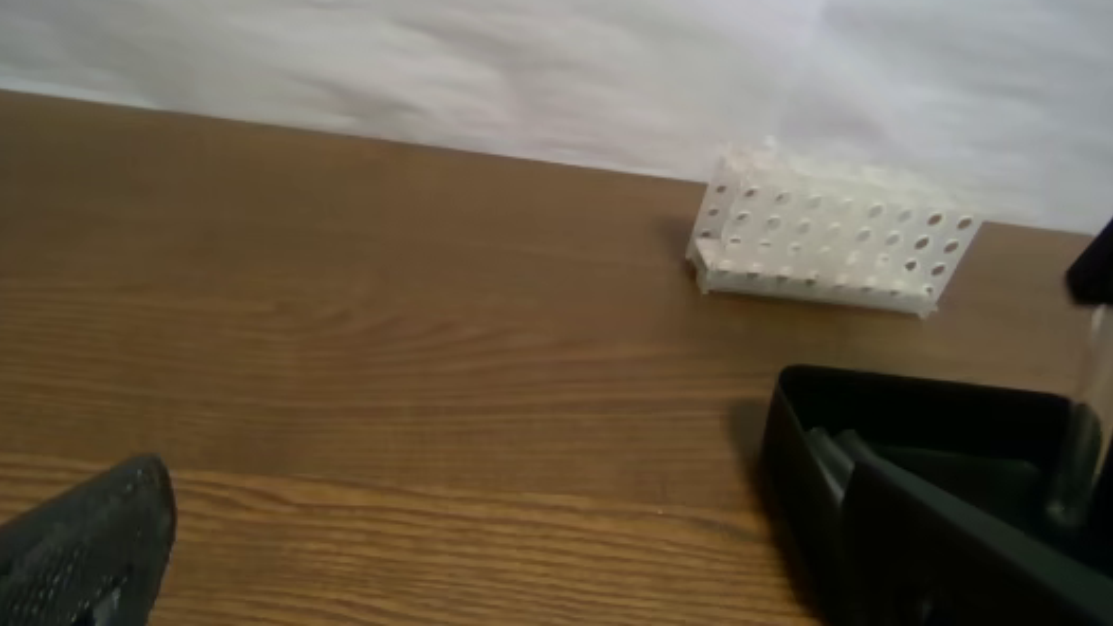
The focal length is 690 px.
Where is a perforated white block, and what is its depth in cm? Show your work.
Position in the image: (828, 233)
Edge pixels: (699, 214), (966, 245)
Size in pixels = sqrt((966 - 699)^2 + (245 - 214)^2) = 269 px
Actual size ≈ 18.7 cm
Depth = focal length * actual size / size in pixels = 690 * 18.7 / 269 = 48.0 cm
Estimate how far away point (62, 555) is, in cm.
7.4
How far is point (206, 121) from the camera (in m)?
0.599
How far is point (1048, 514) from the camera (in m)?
0.347
